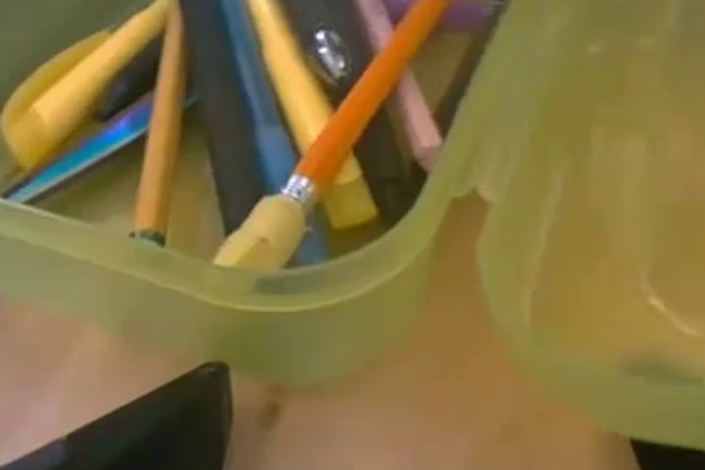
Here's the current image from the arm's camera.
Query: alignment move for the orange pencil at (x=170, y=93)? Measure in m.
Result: 0.062 meters left and 0.051 meters up, then it's aligned.
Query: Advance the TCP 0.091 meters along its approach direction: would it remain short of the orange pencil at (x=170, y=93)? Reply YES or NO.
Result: NO
